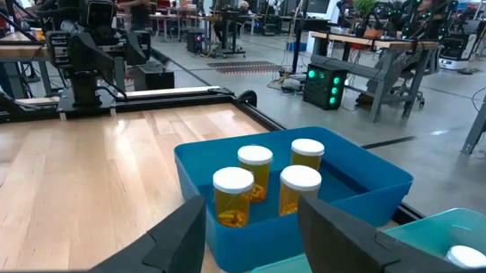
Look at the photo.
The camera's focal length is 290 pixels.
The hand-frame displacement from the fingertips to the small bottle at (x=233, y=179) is 0.7 centimetres left, 7.7 centimetres down and 19.8 centimetres forward.
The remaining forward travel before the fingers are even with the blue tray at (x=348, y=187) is 29.8 centimetres.
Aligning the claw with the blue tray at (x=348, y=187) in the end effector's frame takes 16.7 centimetres right and 13.5 centimetres down.
